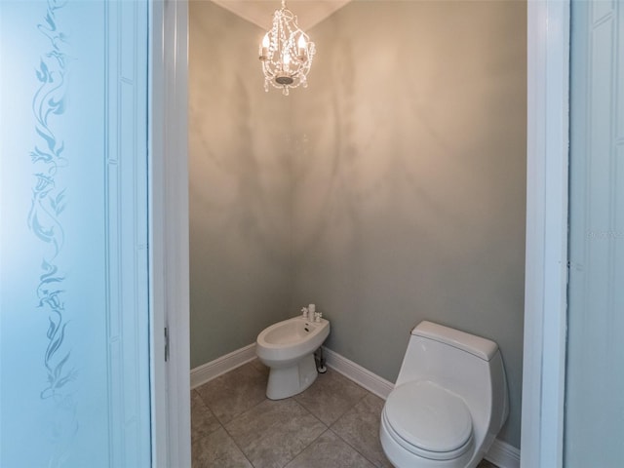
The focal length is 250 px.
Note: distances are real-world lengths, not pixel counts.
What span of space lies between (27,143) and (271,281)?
2.08 m

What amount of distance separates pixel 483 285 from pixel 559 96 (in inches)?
44.5

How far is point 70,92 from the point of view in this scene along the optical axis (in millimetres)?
456

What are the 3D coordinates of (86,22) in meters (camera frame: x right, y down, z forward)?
(-0.42, -0.40, 0.47)

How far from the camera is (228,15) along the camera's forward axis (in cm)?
201

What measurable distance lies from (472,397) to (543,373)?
92 centimetres

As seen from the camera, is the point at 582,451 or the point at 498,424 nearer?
the point at 582,451

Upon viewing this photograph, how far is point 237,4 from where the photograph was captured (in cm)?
197

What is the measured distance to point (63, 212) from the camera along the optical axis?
1.49 ft

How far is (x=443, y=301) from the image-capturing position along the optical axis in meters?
1.56

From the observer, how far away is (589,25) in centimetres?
49

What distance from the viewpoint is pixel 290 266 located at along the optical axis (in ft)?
8.25

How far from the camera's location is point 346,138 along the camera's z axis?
1981 mm

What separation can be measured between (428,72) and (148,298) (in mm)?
1844

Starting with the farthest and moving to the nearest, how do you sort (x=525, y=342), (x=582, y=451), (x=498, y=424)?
(x=498, y=424), (x=525, y=342), (x=582, y=451)

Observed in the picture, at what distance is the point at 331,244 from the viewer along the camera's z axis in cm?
214

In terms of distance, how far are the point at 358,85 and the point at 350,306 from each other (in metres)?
1.71

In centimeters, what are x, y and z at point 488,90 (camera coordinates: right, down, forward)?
(94, -76, 133)

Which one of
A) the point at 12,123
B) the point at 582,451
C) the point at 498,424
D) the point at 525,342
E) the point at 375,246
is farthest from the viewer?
the point at 375,246

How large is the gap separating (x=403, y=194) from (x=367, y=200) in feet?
0.92

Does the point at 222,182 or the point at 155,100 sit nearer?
the point at 155,100

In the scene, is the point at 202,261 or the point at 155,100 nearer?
the point at 155,100

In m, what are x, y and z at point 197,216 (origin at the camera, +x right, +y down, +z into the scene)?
(-0.88, -0.13, 1.94)
